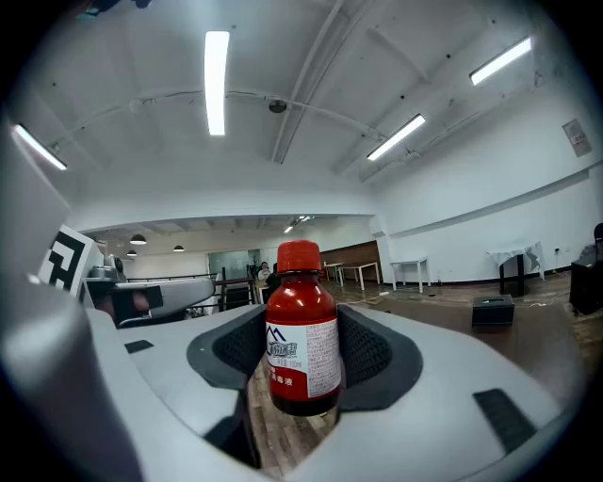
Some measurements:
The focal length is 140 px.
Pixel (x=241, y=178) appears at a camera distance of 2954 mm.
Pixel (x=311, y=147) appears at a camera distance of 3140 mm.
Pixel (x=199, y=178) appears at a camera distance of 2601 mm.
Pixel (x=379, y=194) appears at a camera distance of 4212 mm.
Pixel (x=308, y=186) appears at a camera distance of 3549 mm.
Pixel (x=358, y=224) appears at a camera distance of 5375 mm.
